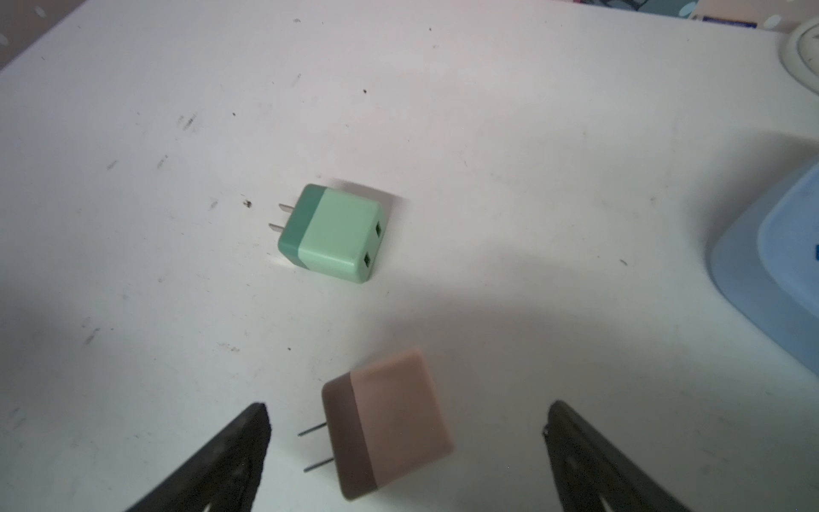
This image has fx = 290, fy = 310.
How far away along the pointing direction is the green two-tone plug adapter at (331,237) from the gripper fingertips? 7.3 cm
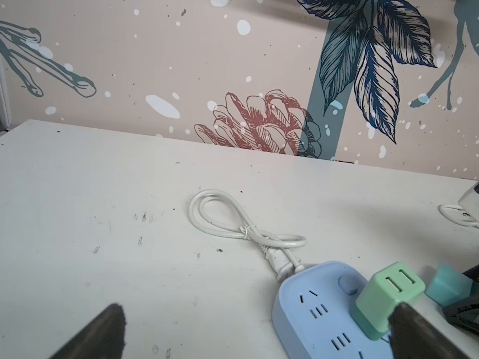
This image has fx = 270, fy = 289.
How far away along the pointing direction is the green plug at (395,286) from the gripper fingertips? 7.7 cm
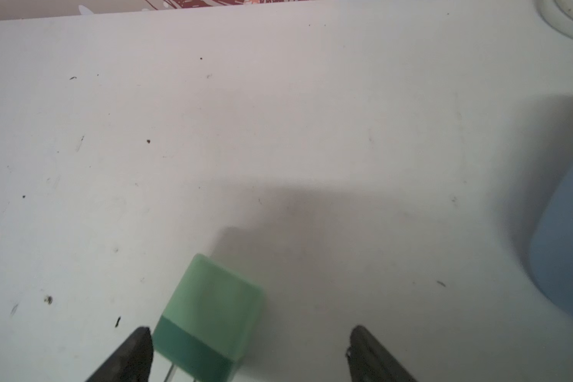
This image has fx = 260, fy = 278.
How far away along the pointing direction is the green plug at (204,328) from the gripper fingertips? 1.9 cm
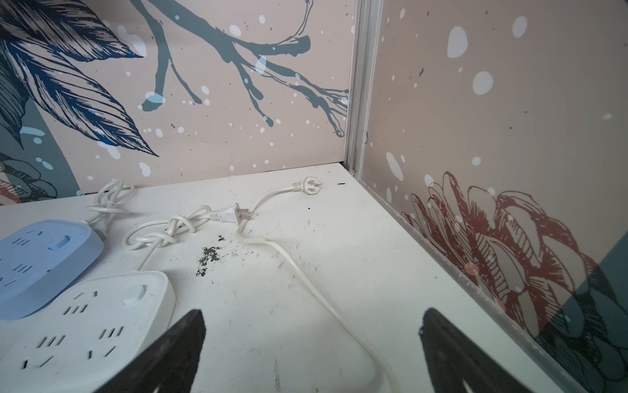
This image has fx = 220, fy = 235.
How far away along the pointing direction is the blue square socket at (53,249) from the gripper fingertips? 13.0 cm
